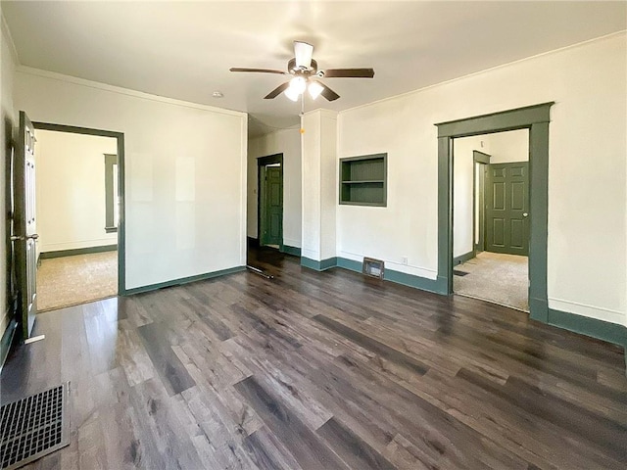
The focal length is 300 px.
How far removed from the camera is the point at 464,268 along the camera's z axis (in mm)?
5691

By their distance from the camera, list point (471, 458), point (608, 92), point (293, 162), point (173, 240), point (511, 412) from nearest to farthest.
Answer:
1. point (471, 458)
2. point (511, 412)
3. point (608, 92)
4. point (173, 240)
5. point (293, 162)

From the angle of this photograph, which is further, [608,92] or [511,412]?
[608,92]

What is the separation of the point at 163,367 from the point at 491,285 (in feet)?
14.8

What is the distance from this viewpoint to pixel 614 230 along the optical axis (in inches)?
111

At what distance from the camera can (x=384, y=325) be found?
3.20 m

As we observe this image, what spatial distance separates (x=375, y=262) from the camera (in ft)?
16.3

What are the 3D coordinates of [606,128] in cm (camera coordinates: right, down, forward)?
(273, -99, 281)

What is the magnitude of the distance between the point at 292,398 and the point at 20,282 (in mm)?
2765

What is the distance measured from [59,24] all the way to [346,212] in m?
4.23

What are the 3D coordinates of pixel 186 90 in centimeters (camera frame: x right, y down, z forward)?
(-171, -194, 407)

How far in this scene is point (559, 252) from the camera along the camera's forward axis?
123 inches

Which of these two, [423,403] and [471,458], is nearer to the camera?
[471,458]

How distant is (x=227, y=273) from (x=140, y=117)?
2672mm

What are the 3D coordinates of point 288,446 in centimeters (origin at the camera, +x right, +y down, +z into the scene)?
(-14, 116, 167)

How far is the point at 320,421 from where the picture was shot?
1.84m

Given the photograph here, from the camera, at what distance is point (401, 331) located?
3057 mm

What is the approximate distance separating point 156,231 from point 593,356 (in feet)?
16.8

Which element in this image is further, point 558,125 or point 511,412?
point 558,125

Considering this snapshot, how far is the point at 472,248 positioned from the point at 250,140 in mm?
5914

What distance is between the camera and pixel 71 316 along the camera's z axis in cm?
342

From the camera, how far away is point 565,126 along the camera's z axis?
3.04 metres

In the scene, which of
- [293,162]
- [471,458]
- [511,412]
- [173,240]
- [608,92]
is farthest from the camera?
[293,162]
